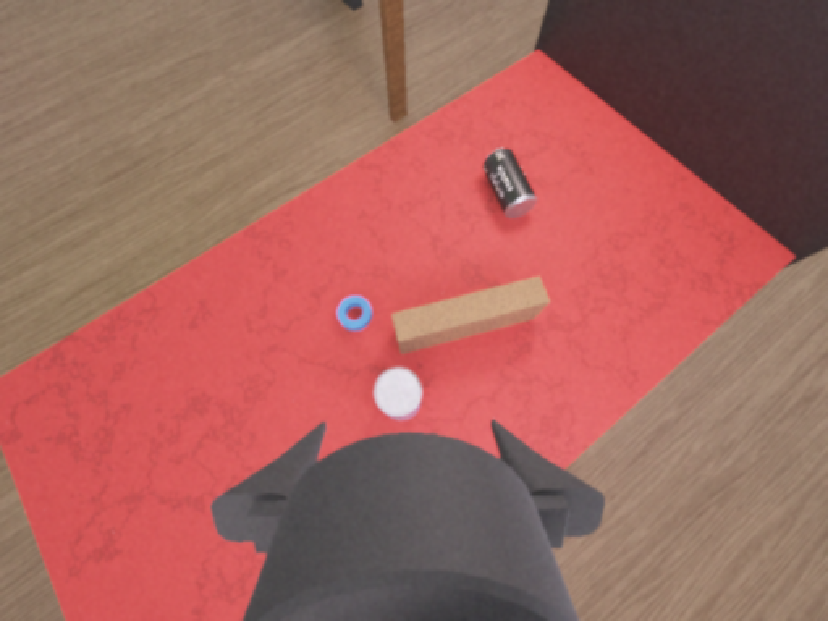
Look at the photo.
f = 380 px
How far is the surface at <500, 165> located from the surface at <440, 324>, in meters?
0.34 m
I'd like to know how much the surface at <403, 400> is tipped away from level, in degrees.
1 deg
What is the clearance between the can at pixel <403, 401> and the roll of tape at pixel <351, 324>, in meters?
0.11 m
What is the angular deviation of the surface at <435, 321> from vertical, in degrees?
89 deg
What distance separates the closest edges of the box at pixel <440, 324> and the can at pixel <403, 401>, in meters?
0.04 m
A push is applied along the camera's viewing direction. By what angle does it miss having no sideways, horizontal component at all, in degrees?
19 deg
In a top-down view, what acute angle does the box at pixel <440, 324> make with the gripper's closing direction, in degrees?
14 deg
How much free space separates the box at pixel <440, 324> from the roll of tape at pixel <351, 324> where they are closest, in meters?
0.05 m
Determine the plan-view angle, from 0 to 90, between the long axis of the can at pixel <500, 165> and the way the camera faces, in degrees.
16 deg
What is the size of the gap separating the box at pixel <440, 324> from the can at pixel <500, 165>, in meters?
0.16 m
